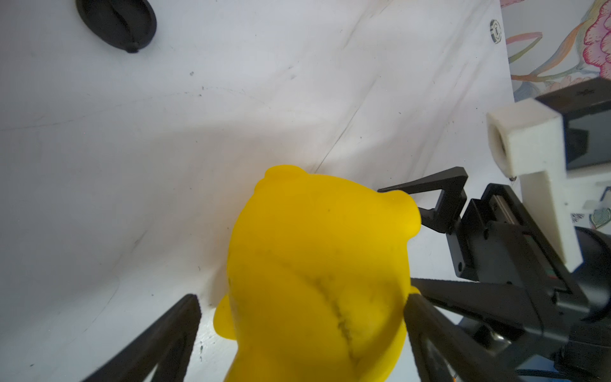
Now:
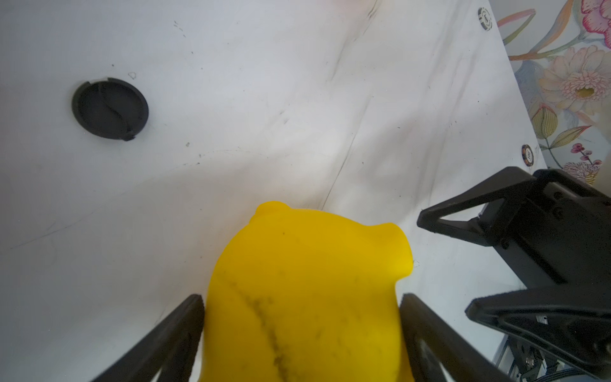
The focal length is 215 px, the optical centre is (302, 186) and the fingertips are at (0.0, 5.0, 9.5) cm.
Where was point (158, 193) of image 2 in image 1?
[155, 113]
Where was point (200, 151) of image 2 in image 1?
[204, 83]
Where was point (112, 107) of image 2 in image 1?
[119, 13]
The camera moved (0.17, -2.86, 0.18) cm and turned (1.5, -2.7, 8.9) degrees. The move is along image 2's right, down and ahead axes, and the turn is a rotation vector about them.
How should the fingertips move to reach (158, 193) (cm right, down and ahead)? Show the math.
In image 1: (155, 113)
Lens distortion: small, but non-square pixels can throw off triangulation
Estimated depth ≈ 13.9 cm
Right of the camera = (x − centre x) × depth ÷ focal length = (158 − 302) × 13.9 ÷ 215 = -9.3 cm
Down from the camera = (y − centre y) × depth ÷ focal length = (193 − 186) × 13.9 ÷ 215 = 0.5 cm
Offset = (right, down, depth) − fingertips = (-9.3, 0.5, 13.9) − (0.0, 5.0, 9.5) = (-9.3, -4.5, 4.4) cm
Between the fingers? no
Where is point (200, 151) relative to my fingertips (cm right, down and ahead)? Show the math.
In image 1: (204, 83)
Lens distortion: small, but non-square pixels can throw off triangulation
Estimated depth ≈ 15.3 cm
Right of the camera = (x − centre x) × depth ÷ focal length = (200 − 302) × 15.3 ÷ 215 = -7.3 cm
Down from the camera = (y − centre y) × depth ÷ focal length = (151 − 186) × 15.3 ÷ 215 = -2.5 cm
Offset = (right, down, depth) − fingertips = (-7.3, -2.5, 15.3) − (0.0, 5.0, 9.5) = (-7.3, -7.5, 5.8) cm
Between the fingers? no
